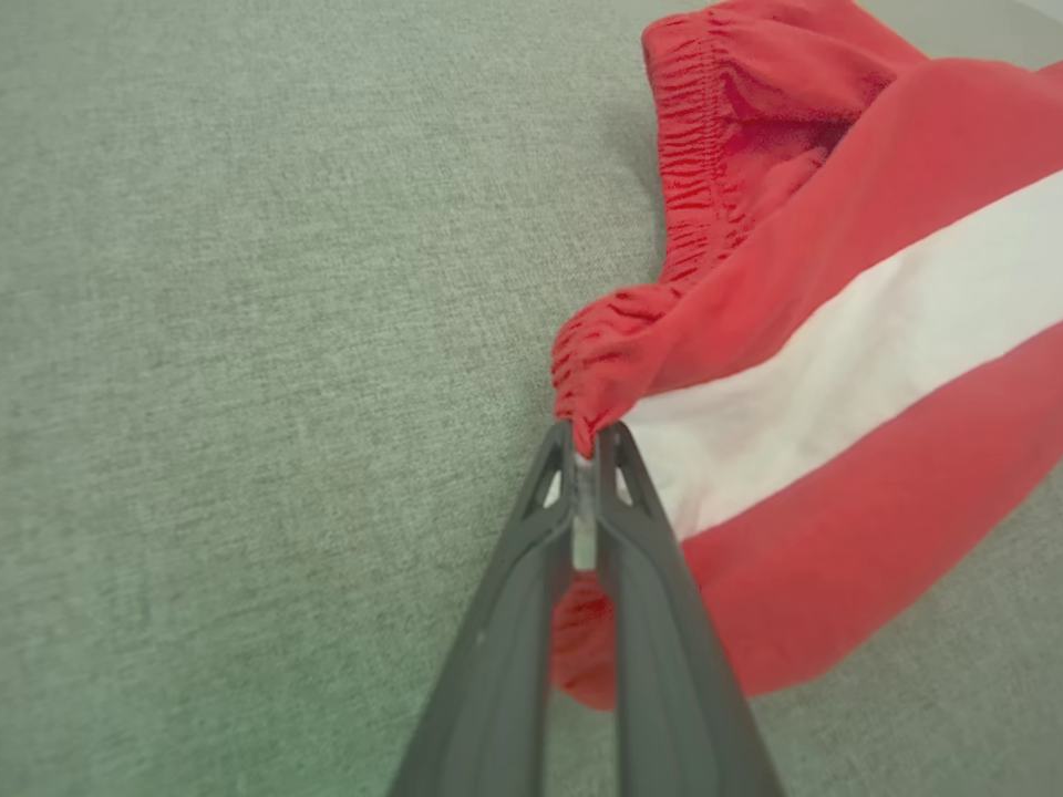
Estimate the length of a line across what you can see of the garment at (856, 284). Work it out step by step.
Physical size ≈ 16.2 cm
Edges: (647, 62), (1039, 478)
Apparent size = √((1039 - 647)² + (478 - 62)²) = 572 px
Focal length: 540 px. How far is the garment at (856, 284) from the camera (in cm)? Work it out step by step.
Depth = focal length × physical size / apparent size = 540 × 16.2 / 572 = 15.3 cm
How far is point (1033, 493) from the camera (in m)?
0.165
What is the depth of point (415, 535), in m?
0.116
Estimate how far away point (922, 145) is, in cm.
14.8
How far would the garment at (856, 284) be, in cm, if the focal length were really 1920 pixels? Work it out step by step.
Depth = focal length × physical size / apparent size = 1920 × 16.2 / 572 = 54.4 cm
